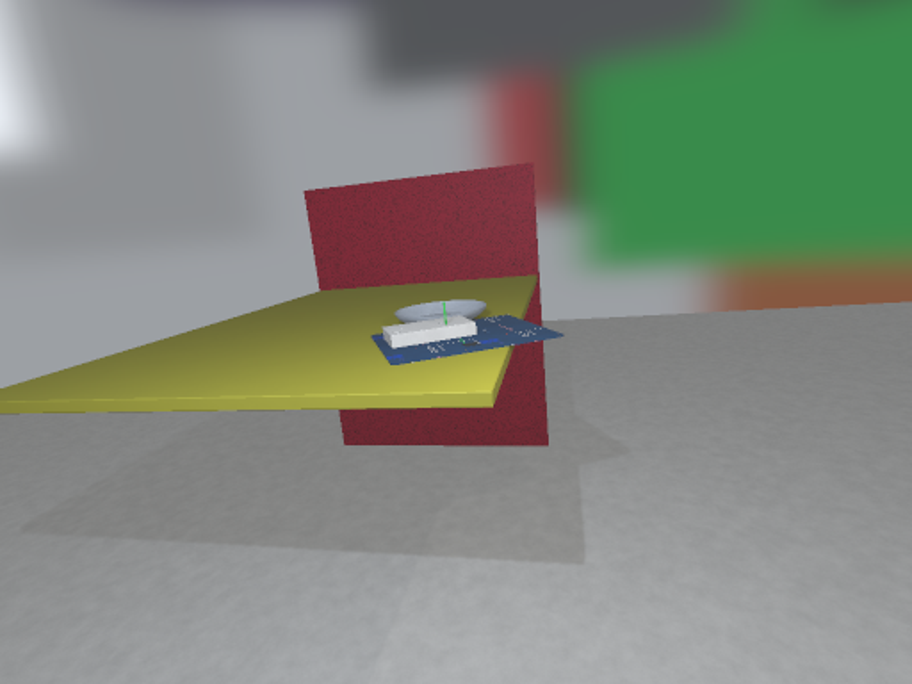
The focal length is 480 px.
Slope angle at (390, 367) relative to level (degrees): 2
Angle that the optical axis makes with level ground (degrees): 13
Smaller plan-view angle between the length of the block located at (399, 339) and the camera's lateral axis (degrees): 18
